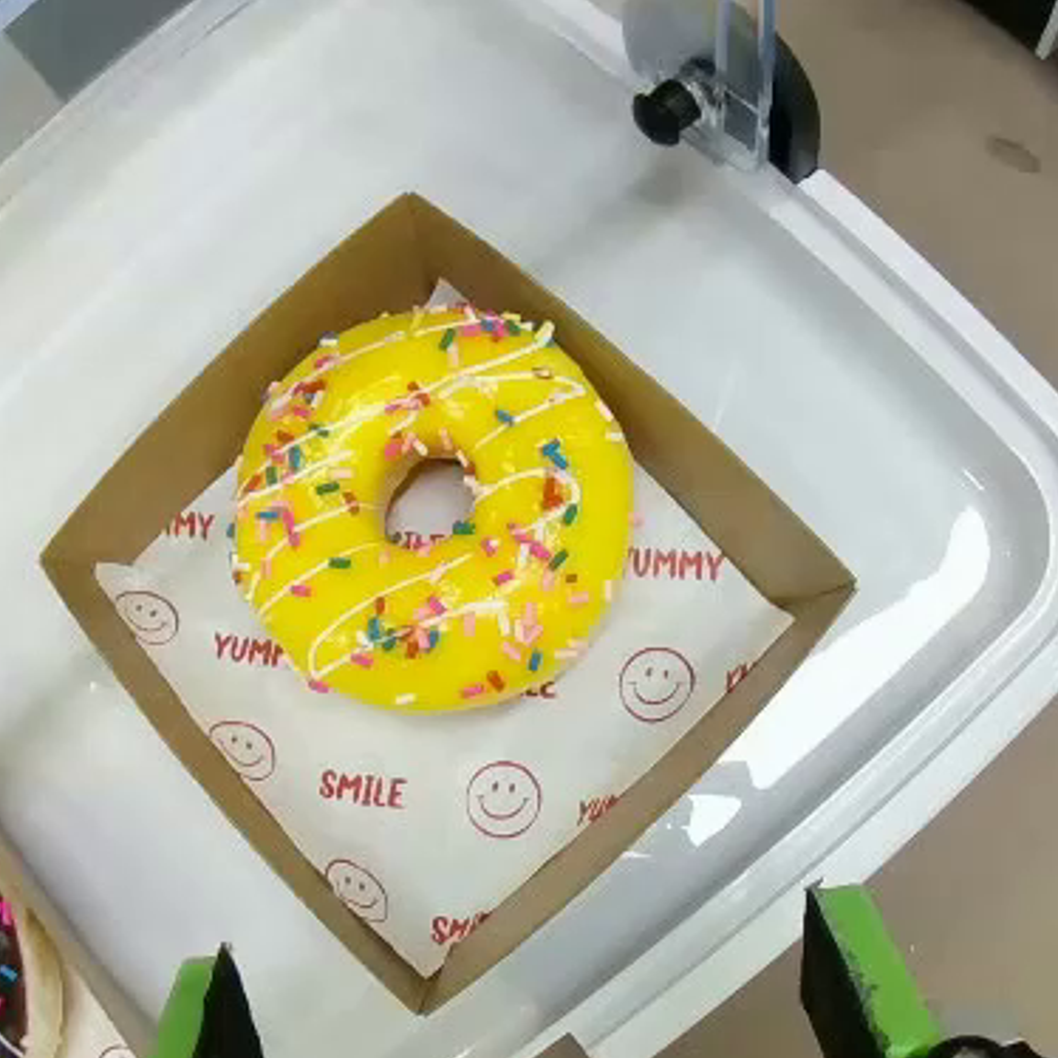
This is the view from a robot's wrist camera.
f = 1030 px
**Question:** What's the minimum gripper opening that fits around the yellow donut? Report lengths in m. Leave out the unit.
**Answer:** 0.087

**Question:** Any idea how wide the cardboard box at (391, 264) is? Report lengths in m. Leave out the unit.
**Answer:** 0.148

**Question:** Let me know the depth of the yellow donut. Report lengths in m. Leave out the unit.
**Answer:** 0.212

